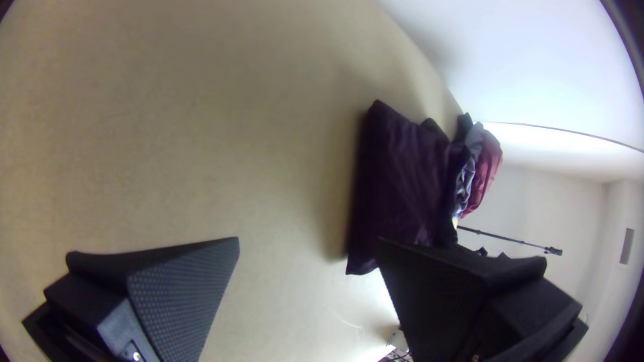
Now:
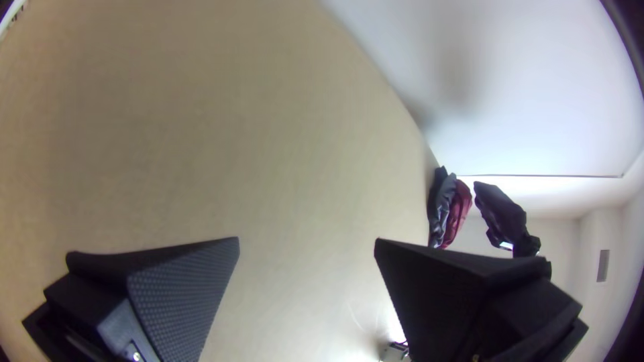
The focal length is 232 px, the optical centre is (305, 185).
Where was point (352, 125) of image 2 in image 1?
[313, 69]
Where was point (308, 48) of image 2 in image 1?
out of view
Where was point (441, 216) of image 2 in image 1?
[465, 178]
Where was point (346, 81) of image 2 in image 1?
[298, 6]
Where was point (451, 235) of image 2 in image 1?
[477, 199]
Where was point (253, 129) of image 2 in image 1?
[120, 124]
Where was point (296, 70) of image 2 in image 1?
[192, 10]
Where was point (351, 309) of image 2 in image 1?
[336, 314]
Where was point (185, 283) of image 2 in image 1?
on the gripper
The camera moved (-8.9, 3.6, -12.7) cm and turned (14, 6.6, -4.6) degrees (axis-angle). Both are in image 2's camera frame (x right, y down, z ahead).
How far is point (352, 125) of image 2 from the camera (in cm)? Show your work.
In image 1: (313, 69)
Lens distortion: too large to triangulate
Estimated depth ≈ 37.3 cm
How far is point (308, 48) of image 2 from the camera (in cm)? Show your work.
In image 1: out of view, so can't triangulate
Estimated depth ≈ 30.1 cm
